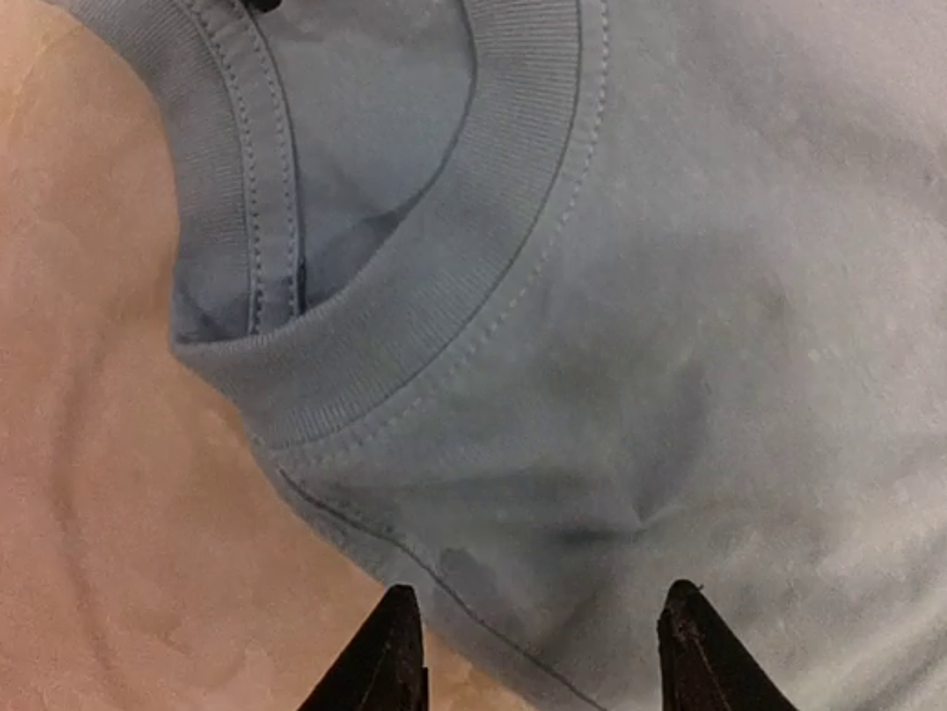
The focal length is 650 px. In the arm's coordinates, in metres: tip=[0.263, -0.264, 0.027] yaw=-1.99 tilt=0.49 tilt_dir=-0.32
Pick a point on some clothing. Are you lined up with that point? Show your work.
Clothing: pixel (686, 172)
Where the gripper would land: (544, 575)
Gap right in the image ≈ 0.026 m
Gap up in the image ≈ 0.071 m
Image right, in the arm's axes = (cos(yaw), sin(yaw)) = (cos(-1.99), sin(-1.99)) = (-0.407, -0.913)
Image up, in the arm's axes = (-sin(yaw), cos(yaw)) = (0.913, -0.407)
Move = gap right · image right + gap up · image up = 0.026 · (-0.407, -0.913) + 0.071 · (0.913, -0.407) = (0.054, -0.053) m
Goal = tip + move = (0.263, -0.264) + (0.054, -0.053) = (0.317, -0.317) m
Distance to move = √(0.054² + (-0.053)²) = 0.076 m
Lined up (within 0.02 m)? 0.076 ≥ 0.02, so no
